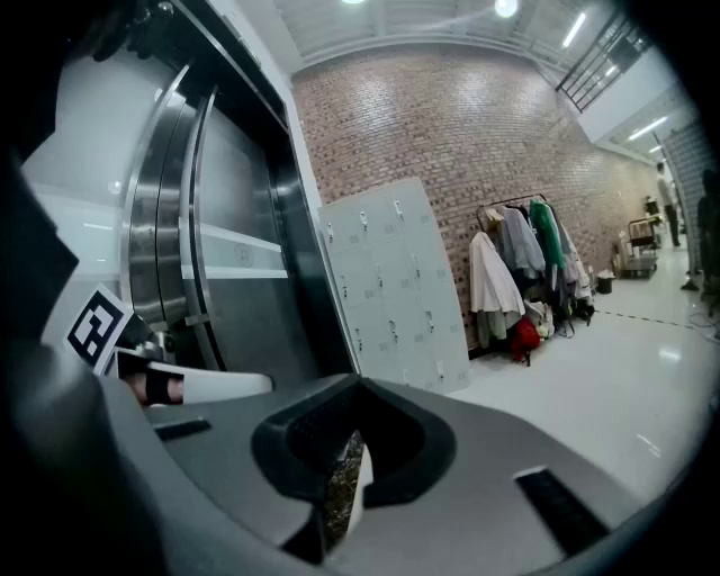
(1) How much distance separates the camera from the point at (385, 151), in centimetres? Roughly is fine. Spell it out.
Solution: One hundred sixty centimetres
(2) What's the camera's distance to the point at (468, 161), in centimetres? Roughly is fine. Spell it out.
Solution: One hundred forty-six centimetres
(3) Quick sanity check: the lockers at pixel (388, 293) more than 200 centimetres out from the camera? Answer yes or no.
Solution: No
